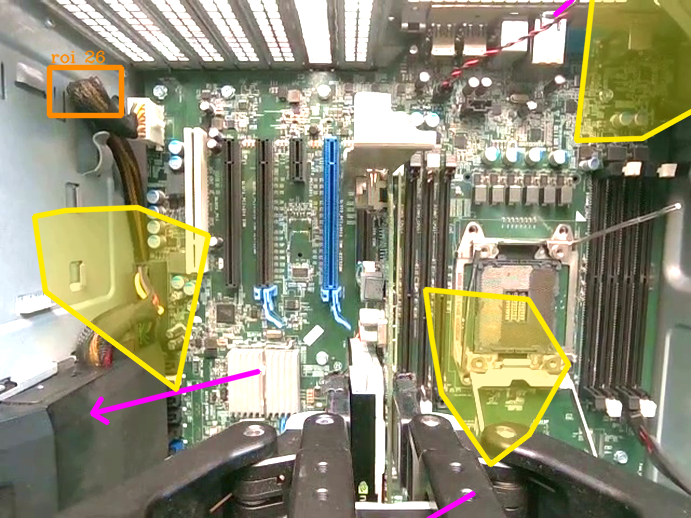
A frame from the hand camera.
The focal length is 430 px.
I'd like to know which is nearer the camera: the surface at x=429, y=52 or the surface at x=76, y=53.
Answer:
The surface at x=76, y=53.
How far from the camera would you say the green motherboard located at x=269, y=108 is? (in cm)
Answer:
25.9 centimetres.
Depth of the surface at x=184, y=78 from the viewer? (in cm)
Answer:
25.8 centimetres.
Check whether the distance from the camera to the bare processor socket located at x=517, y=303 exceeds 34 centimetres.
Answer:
No.
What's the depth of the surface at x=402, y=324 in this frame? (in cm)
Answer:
26.6 centimetres.
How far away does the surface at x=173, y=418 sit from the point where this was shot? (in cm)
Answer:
27.2 centimetres.
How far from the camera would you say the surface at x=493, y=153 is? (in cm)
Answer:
25.4 centimetres.
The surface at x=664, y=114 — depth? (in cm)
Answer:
25.6 centimetres.
